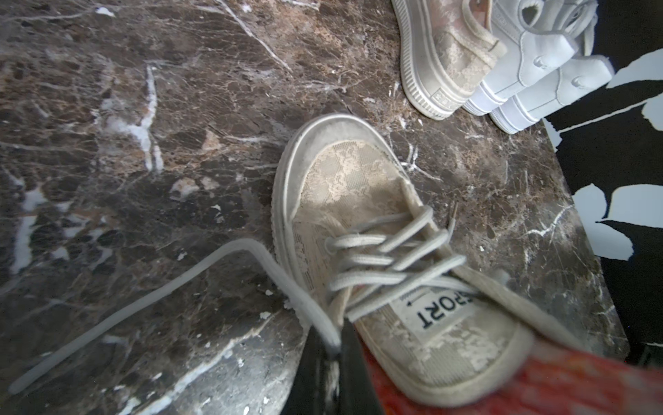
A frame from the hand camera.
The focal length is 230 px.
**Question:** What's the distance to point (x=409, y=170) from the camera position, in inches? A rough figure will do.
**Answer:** Its depth is about 10in.

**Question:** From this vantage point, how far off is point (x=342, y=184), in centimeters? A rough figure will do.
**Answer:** Depth: 14cm.

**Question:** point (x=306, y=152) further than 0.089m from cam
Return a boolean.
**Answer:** True

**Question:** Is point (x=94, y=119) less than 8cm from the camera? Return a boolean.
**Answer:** False

